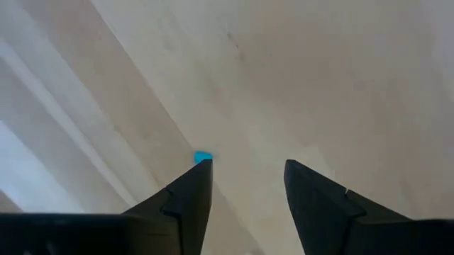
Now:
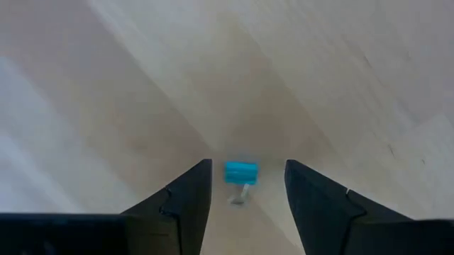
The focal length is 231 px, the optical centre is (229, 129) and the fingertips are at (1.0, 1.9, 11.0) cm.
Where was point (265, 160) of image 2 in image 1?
[220, 154]
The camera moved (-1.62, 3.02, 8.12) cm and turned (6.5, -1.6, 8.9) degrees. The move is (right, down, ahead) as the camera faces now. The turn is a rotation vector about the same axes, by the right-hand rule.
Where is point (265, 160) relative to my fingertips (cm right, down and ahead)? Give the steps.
Match in image 1: (220, 154)
Lens distortion: small
Corrected for the turn = (220, 154) rotated by (-6.5, 1.6, -8.9) degrees = (232, 181)
Parallax in x = 232 - 265 = -33 px
Pixels from centre = 232 - 229 = 3 px
Depth = (focal length · move right - pixels from centre · move ahead) / parallax = (231 · (-1.62) - 3 · 8.12) / (-33) = (-374.22 - 24.36) / (-33) = -398.58 / (-33) = 12.1 cm
Right of the camera = (x - centre x) · depth / focal length = (265 - 229) · 12.1 / 231 = 1.9 cm
Down from the camera = (y - centre y) · depth / focal length = (160 - 129) · 12.1 / 231 = 1.6 cm
Offset = (right, down, depth) - fingertips = (1.9, 1.6, 12.1) - (1.0, 1.9, 11.0) = (0.9, -0.3, 1.1) cm
Is that point where the fingertips would close? maybe
